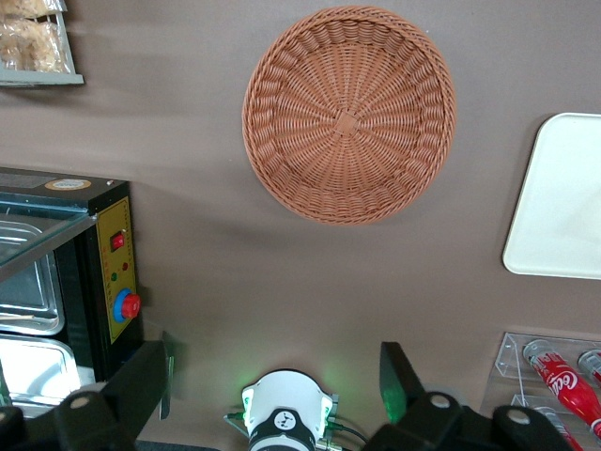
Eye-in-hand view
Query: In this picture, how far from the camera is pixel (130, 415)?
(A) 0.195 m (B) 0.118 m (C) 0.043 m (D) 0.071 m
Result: B
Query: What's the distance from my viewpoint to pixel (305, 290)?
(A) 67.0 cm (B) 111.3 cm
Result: A
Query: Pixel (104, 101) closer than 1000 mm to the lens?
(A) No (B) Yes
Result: B
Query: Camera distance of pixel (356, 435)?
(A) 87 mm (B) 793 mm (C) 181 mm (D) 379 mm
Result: B
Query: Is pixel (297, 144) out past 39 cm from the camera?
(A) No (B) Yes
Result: B
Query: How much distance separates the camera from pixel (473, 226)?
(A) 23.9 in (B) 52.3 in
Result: A
